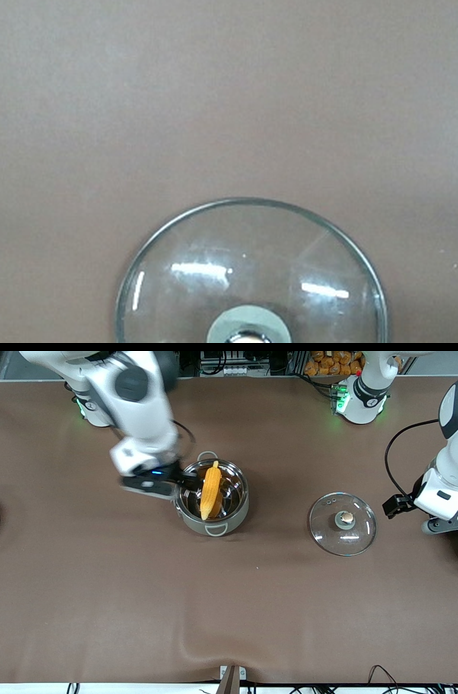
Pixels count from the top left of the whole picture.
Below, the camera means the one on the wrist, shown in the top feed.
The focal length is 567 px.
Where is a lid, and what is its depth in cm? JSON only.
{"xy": [249, 328], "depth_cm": 45.6}
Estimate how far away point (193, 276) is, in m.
0.502
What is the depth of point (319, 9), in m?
0.462
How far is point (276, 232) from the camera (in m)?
0.490
